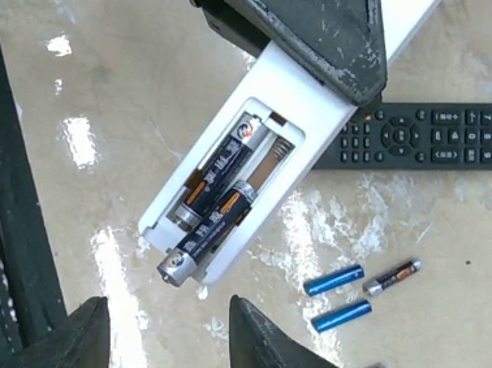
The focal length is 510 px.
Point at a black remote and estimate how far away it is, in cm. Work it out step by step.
Location: (398, 135)
Edges: (443, 104), (443, 170)
Size in the image = 170 − 104 = 66 px
Actual size ≈ 4.5 cm
Distance = focal length × actual size ÷ size in the image = 510 × 4.5 ÷ 66 = 34.8 cm
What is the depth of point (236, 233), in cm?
17.4
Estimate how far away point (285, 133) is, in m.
0.169
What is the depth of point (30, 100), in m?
0.399
